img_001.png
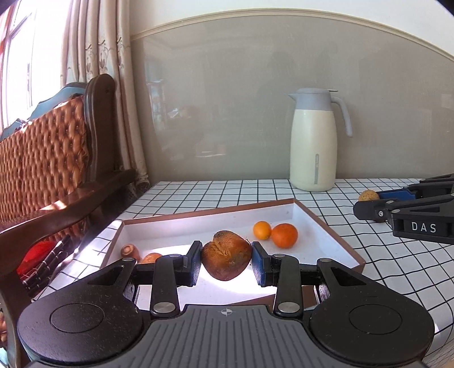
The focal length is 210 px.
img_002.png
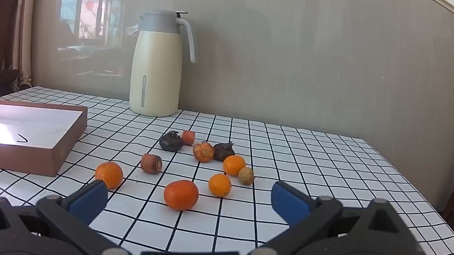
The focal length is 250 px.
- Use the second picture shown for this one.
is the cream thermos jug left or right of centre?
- left
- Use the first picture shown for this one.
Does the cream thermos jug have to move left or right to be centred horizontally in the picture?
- left
